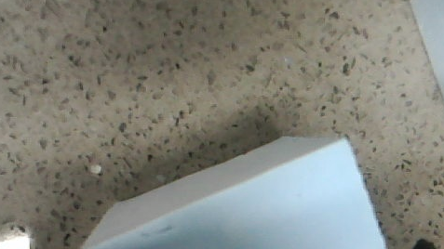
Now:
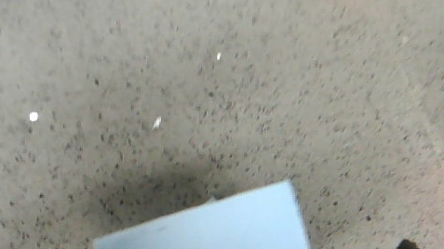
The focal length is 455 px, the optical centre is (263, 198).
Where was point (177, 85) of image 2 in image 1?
out of view
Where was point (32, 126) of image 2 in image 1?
out of view
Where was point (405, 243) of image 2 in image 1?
on the gripper
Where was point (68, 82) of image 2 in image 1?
out of view
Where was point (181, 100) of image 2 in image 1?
out of view
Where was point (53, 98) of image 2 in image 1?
out of view
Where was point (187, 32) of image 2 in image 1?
out of view
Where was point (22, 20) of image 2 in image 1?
out of view
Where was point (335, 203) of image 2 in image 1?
out of view
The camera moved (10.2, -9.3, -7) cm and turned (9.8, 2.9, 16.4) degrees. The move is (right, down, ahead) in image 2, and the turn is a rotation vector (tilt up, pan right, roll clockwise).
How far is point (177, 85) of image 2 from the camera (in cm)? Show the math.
Match in image 1: out of view, so can't triangulate
Depth ≈ 25.7 cm
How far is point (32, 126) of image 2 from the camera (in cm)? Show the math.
Match in image 1: out of view, so can't triangulate
Depth ≈ 23.6 cm
